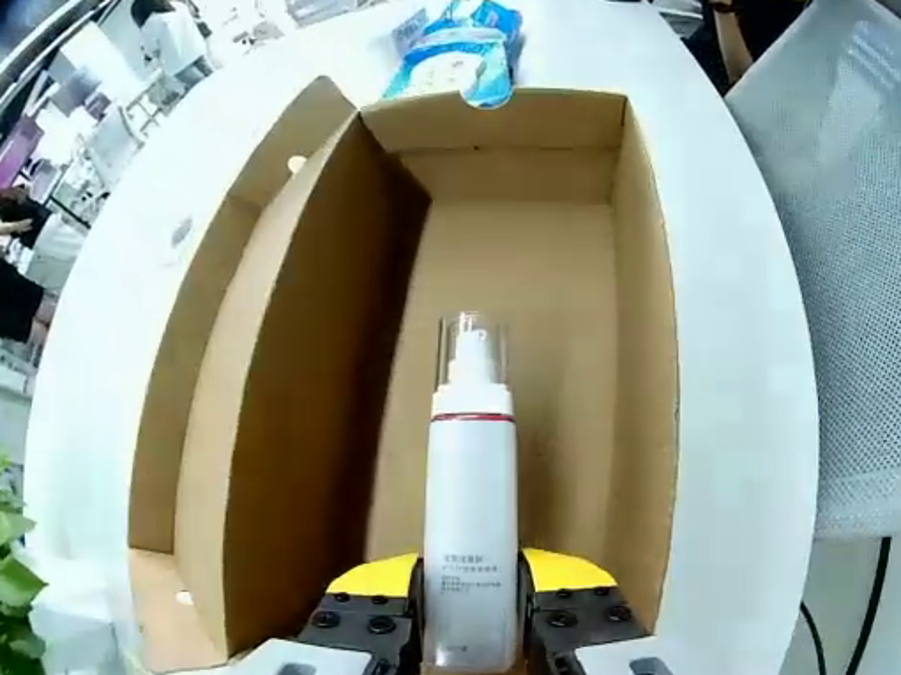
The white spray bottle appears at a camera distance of 105 mm.
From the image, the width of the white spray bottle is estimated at 27 mm.
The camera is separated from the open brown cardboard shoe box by 208 mm.
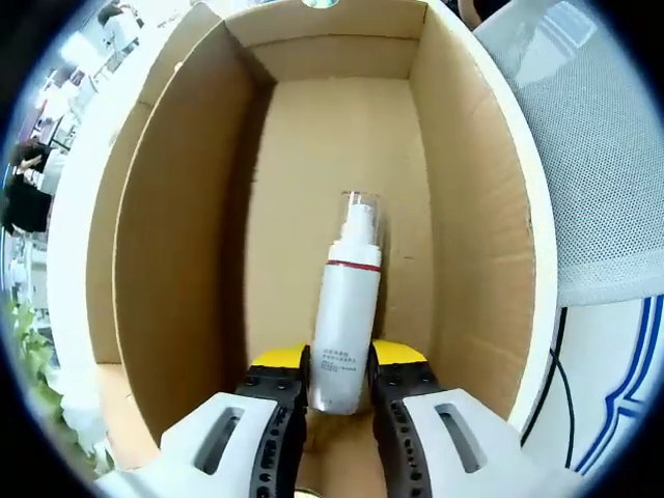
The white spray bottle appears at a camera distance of 101 mm.
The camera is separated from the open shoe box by 75 mm.
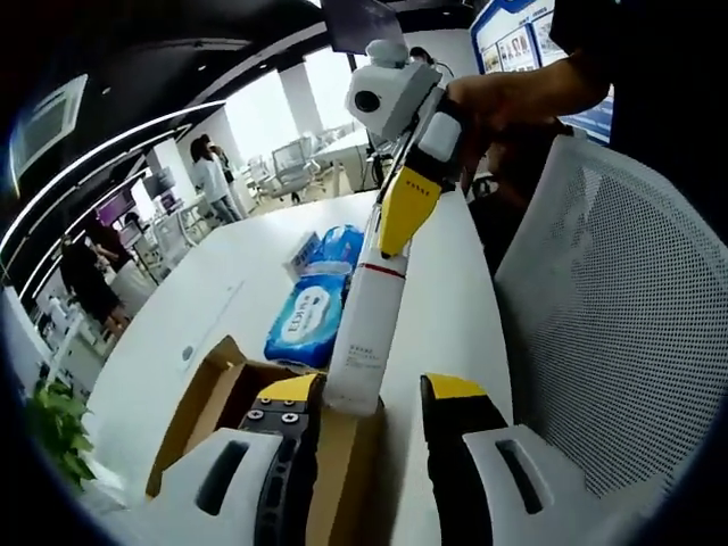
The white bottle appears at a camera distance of 120 mm.
